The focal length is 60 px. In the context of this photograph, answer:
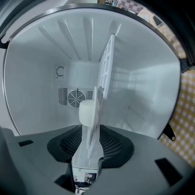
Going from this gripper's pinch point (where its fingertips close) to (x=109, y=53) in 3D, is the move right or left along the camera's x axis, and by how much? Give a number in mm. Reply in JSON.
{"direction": "right", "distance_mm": 45}

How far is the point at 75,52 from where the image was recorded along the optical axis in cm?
14.1

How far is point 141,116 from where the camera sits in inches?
7.33

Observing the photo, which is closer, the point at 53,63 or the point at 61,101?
the point at 53,63

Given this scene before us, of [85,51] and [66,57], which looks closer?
[85,51]

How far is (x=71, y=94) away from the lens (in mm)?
248

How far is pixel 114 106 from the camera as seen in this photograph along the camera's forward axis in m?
0.289

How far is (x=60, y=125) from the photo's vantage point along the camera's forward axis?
26.7cm

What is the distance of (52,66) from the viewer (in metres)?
0.191

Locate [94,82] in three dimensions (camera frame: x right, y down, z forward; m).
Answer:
(-0.015, -0.065, 0.249)

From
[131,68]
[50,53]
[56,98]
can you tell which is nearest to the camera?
[50,53]

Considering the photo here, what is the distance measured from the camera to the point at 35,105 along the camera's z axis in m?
0.143

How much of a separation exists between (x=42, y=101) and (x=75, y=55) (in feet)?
0.742

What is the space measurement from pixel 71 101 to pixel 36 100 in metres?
0.150

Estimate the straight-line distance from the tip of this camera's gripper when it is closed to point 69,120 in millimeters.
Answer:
239

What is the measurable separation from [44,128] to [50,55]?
0.321 m

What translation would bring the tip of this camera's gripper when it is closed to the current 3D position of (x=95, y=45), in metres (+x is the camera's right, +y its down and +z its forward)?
(0.021, -0.174, 0.002)

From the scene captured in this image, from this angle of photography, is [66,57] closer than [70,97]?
Yes

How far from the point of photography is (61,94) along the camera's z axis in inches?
9.68

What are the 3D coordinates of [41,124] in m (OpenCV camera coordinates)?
(-0.242, 0.121, 0.169)

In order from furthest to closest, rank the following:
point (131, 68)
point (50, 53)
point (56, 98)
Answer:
point (56, 98) → point (131, 68) → point (50, 53)

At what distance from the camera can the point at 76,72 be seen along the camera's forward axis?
22.9 cm

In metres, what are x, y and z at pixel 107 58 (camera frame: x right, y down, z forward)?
(0.021, -0.073, 0.095)

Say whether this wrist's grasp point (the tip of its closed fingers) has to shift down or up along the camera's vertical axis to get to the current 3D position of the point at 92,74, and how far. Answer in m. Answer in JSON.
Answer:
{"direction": "up", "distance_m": 0.153}

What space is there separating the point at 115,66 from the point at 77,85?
0.621 ft

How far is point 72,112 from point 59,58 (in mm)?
260

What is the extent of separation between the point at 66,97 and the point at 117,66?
27.5 cm
